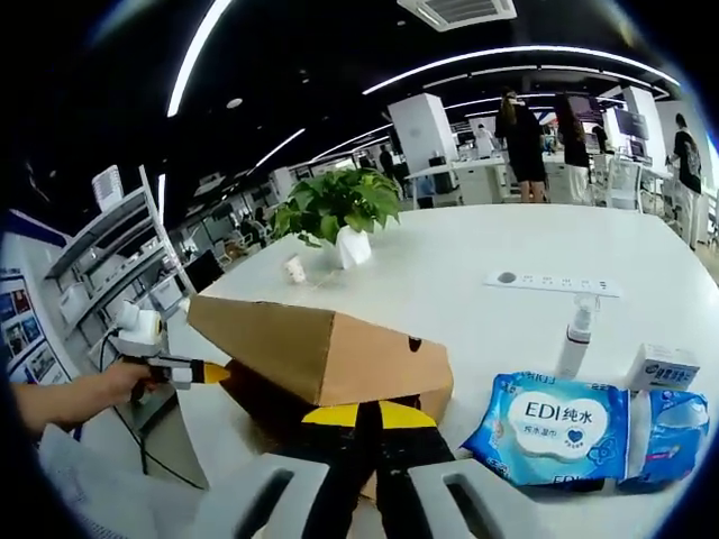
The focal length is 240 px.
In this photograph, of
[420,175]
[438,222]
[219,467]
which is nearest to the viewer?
[219,467]

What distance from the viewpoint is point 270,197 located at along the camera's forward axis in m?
6.013

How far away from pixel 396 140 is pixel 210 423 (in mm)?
6205

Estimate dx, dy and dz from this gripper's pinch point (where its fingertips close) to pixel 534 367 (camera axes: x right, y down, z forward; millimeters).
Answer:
(202, 46, 112)

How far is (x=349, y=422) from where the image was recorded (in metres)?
0.082

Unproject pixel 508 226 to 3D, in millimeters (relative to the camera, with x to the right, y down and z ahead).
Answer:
(434, -196, 630)

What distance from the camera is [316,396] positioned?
8.4 cm

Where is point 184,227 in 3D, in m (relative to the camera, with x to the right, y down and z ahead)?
(-4.811, -1.623, 4.690)

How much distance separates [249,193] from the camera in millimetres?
5674

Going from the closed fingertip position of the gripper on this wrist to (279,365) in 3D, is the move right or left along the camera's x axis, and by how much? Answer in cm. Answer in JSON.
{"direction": "left", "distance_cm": 5.3}

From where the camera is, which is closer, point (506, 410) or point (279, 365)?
point (279, 365)

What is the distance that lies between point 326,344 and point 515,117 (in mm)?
2784

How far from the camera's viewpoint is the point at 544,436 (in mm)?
135

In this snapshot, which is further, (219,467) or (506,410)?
(219,467)

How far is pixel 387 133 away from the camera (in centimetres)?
503.0

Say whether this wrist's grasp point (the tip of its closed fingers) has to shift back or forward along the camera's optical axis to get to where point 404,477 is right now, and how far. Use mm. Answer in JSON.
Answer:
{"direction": "back", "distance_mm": 77}

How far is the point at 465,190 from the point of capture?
2791 mm

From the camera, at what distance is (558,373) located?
0.630 feet

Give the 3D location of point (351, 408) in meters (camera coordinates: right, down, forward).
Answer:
(-0.008, 0.052, 0.094)

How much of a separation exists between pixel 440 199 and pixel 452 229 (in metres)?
4.006

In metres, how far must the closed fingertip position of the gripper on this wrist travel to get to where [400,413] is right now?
0.034

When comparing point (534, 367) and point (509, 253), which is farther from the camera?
point (509, 253)

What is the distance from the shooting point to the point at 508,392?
199 millimetres

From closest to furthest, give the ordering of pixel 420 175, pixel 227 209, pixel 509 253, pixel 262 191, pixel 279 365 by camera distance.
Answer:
pixel 279 365, pixel 509 253, pixel 420 175, pixel 227 209, pixel 262 191

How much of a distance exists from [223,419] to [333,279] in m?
0.484

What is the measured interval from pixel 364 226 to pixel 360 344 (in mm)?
558

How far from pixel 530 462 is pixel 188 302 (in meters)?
1.285
